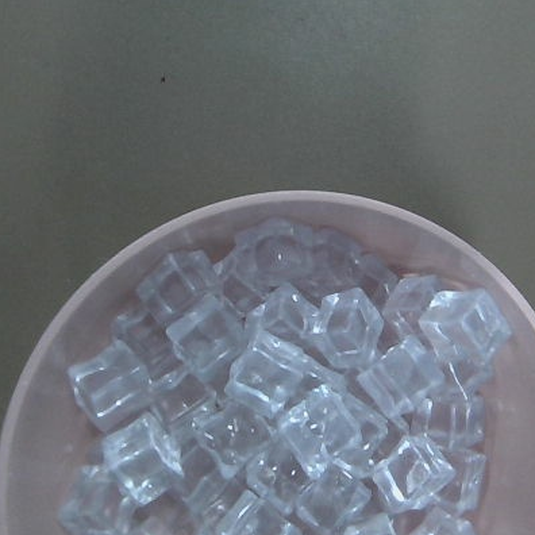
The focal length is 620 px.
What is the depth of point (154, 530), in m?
0.248
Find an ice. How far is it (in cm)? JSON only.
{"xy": [111, 381], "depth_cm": 23.7}
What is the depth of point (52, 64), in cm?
29.5
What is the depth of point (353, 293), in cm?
25.1
